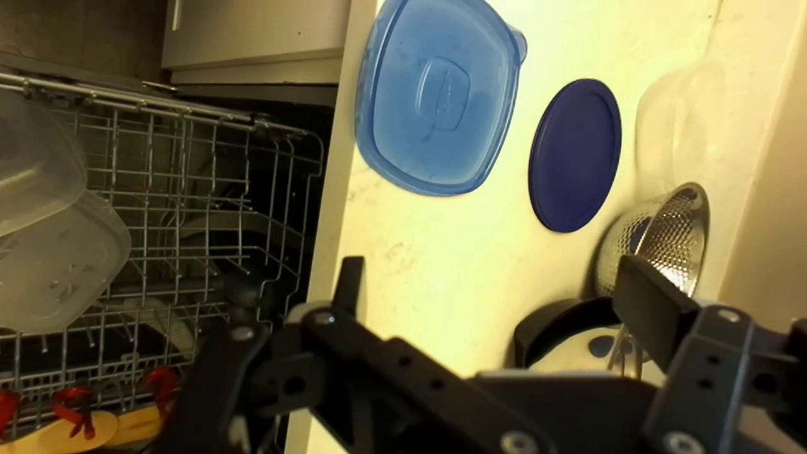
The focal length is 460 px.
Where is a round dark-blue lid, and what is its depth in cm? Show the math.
Position in the image: (575, 154)
Edges: (557, 232), (592, 79)
Apparent size = sqrt((592 - 557)^2 + (232 - 79)^2) = 157 px
True size: about 18.1 cm
Depth = focal length * true size / apparent size = 460 * 18.1 / 157 = 53.0 cm
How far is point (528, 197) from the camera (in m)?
0.519
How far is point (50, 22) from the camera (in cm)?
93.4
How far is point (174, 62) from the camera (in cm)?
88.0
